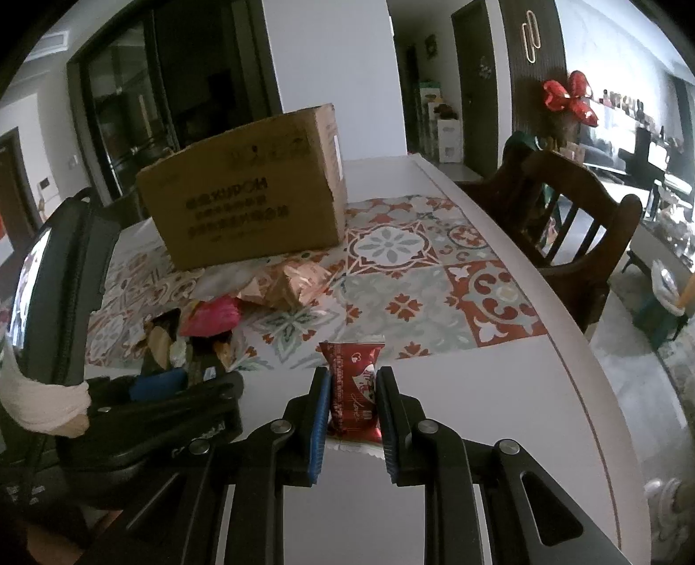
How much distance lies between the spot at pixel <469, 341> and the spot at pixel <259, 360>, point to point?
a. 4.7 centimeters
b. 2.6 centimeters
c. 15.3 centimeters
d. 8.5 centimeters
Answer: c
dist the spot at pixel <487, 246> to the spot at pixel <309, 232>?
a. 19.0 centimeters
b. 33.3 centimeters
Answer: a
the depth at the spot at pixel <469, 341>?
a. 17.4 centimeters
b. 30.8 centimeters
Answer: a
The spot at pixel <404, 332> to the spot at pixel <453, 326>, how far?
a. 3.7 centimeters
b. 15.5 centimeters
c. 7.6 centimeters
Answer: a
